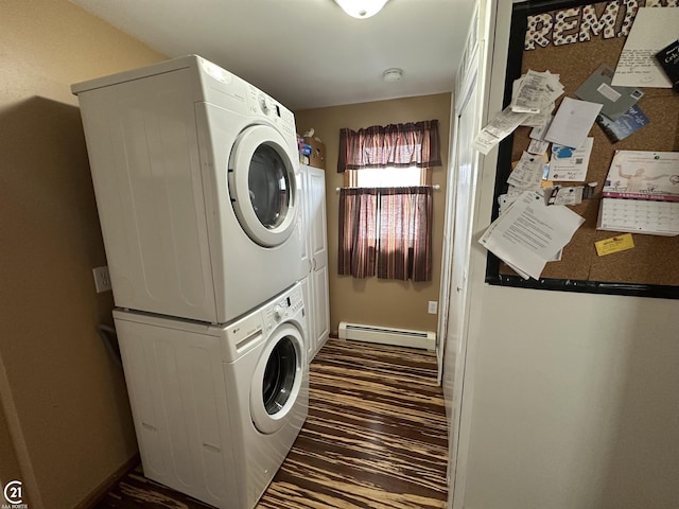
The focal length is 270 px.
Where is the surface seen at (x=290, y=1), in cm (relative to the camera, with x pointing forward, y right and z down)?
(119, -22, -111)

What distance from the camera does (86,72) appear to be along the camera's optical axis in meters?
1.24

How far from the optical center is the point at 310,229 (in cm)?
225

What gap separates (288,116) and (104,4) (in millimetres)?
896

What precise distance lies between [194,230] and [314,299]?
5.03ft

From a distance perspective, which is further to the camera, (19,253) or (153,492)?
(153,492)

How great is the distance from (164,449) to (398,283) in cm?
202

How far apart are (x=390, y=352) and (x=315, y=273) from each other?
3.38ft

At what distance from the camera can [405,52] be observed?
163cm

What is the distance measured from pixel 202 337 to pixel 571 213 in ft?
4.39

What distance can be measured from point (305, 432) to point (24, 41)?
2.23 meters

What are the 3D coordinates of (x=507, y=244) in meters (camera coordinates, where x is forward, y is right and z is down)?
(0.89, 0.55, -0.03)

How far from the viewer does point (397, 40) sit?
151 centimetres

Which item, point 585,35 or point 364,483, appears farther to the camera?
point 364,483

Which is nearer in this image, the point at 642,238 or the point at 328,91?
the point at 642,238

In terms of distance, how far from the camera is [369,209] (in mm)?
2473

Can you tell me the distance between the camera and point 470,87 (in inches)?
49.6

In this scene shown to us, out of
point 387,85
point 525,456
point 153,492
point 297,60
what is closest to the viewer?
point 525,456

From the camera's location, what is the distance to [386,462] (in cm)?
148

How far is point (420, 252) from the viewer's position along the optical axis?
2.42 m

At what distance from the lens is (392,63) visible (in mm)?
1746

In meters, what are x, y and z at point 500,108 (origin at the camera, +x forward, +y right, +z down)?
(0.84, 0.50, -0.45)

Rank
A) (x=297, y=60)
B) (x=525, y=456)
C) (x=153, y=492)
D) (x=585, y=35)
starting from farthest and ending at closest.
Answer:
(x=297, y=60) → (x=153, y=492) → (x=525, y=456) → (x=585, y=35)
